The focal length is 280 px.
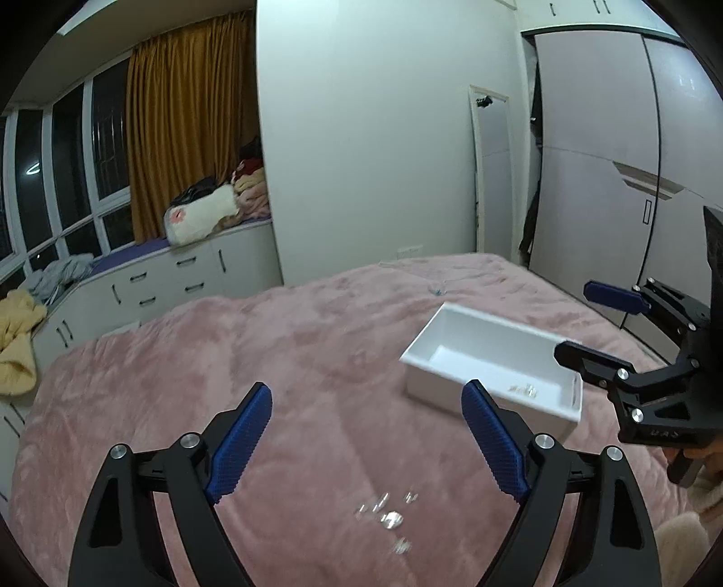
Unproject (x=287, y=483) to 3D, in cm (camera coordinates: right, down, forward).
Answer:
(-10.1, 22.9, 30.7)

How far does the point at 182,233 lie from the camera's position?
122.4 centimetres

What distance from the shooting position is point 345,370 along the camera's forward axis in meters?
0.509

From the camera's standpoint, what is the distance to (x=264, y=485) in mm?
302

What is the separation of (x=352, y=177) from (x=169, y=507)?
1327 mm

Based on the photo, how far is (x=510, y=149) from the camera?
1.454 metres

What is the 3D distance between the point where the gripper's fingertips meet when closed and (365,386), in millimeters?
360

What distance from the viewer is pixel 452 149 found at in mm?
1331

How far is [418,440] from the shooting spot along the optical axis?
1.249ft

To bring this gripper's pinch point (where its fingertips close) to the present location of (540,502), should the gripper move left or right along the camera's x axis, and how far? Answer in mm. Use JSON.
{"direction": "right", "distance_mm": 45}

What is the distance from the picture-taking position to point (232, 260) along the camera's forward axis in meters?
1.444

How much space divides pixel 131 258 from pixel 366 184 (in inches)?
57.78

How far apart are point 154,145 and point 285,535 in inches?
85.42

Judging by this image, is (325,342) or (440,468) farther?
(325,342)

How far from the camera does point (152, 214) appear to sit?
1470 millimetres

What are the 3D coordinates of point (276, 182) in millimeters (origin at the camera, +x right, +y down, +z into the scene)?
(-375, -555, 1060)

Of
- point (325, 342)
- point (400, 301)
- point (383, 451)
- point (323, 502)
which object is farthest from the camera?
point (400, 301)

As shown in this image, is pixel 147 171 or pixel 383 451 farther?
pixel 147 171

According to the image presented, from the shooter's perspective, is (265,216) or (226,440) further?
(265,216)

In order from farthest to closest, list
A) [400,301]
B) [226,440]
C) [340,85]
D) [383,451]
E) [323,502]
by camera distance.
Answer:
[340,85], [400,301], [383,451], [323,502], [226,440]

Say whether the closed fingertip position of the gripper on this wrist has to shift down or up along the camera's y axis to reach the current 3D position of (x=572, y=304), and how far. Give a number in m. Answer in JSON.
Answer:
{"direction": "up", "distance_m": 0.053}

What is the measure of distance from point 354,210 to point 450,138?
722 mm

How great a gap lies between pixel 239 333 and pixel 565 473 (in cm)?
66.1

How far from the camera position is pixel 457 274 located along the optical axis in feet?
2.628

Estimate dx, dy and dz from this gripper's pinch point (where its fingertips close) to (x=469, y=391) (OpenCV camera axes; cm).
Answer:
(4.5, -0.1, -2.3)

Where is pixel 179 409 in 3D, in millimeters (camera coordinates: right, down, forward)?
(-301, 161, 359)

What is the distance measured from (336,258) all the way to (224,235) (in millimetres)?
657
